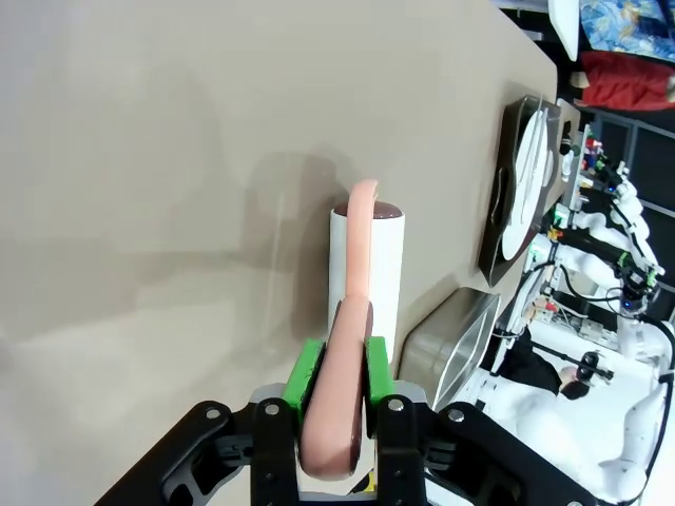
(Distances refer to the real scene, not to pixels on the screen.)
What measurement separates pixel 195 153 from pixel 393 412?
0.411ft

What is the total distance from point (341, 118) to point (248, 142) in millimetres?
67

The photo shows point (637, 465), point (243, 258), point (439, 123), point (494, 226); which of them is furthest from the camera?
point (637, 465)

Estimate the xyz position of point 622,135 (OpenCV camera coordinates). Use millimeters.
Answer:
(3273, -1411, 3345)

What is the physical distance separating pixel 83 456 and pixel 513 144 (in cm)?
51.7

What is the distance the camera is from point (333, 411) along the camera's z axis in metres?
0.11

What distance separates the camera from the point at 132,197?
5.25 inches

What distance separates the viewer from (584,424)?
9.942 feet

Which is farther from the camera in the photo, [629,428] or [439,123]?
[629,428]

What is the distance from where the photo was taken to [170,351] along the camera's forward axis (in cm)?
17.0

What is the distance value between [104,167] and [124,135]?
0.01m

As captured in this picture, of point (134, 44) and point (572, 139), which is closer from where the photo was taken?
point (134, 44)

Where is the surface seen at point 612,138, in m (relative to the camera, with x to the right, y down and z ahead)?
(3.207, -1.399, 3.482)

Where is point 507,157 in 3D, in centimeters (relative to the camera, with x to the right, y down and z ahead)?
(22.2, -13.1, 45.1)

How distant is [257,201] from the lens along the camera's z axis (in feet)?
0.61

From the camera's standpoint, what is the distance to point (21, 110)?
88 mm

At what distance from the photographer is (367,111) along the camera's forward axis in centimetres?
22.8

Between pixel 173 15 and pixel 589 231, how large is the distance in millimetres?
2828

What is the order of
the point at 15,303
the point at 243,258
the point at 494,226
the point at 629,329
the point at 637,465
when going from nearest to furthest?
1. the point at 15,303
2. the point at 243,258
3. the point at 494,226
4. the point at 637,465
5. the point at 629,329

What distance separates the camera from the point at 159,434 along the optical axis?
177 mm

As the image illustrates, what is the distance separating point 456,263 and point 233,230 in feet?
1.11

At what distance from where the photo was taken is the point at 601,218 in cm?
222.3
